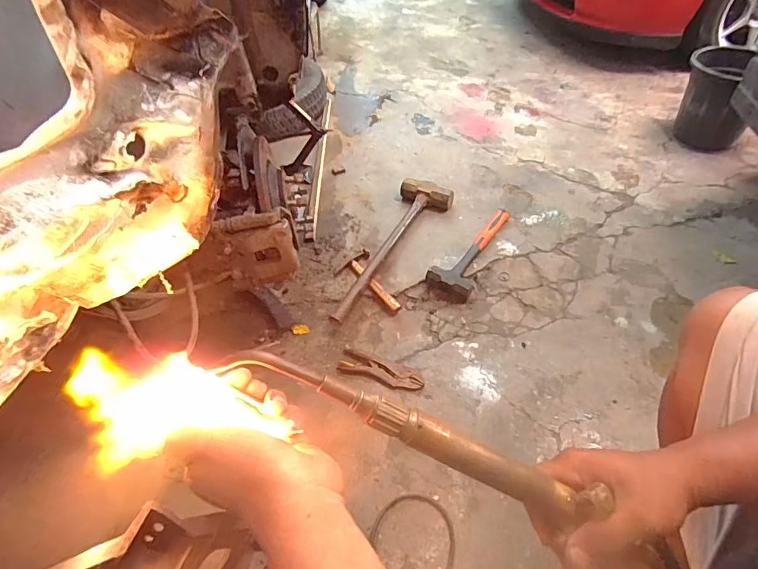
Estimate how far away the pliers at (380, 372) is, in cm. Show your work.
Edge pixels: (340, 359), (424, 387)
True size across the line of sight ≈ 20.9 cm
Apparent size = √((424 - 340)² + (387 - 359)²) = 89 px
Focal length ≈ 440 px
Distance from the camera = focal length × true size / apparent size = 440 × 20.9 / 89 = 103.3 cm
